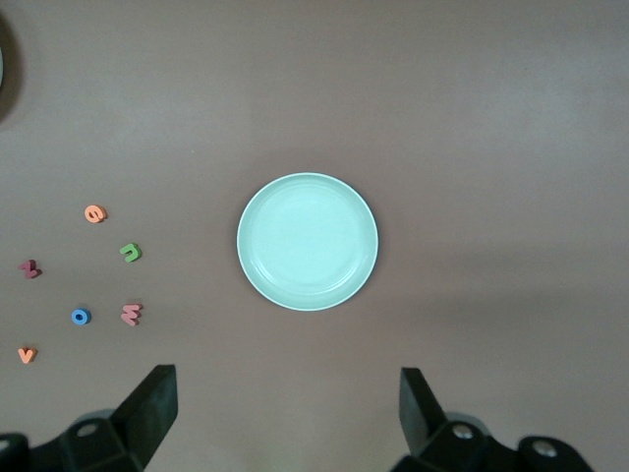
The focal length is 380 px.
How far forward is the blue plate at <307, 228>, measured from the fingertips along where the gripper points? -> 0.395 metres
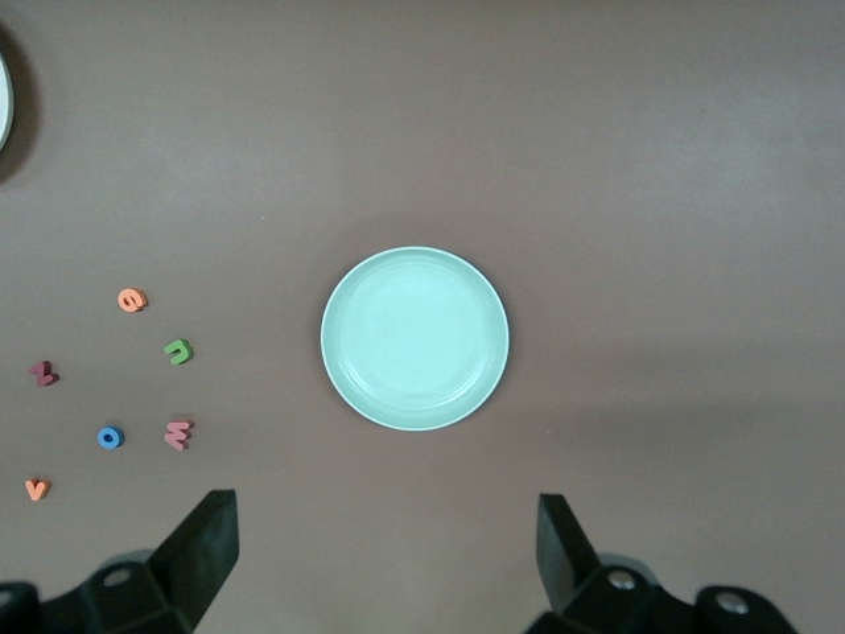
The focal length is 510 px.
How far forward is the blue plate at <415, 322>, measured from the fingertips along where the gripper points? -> 0.397 metres
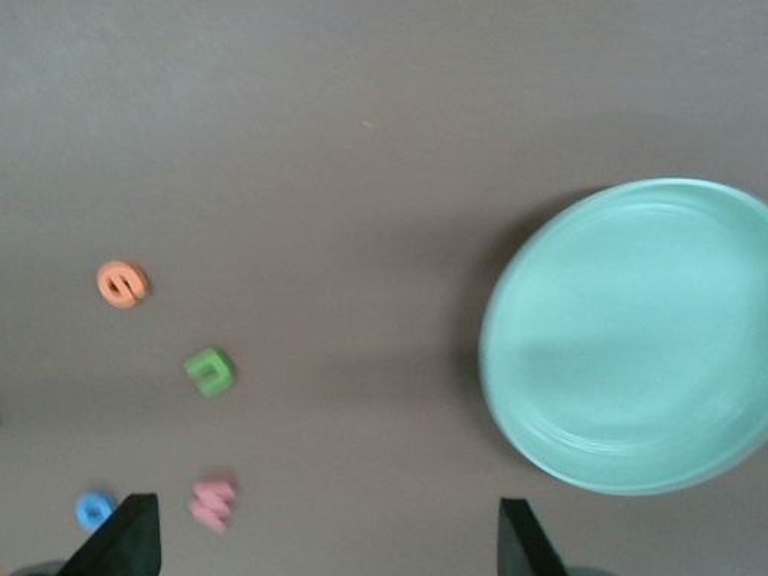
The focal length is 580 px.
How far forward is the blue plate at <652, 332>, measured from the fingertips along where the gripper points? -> 0.197 metres
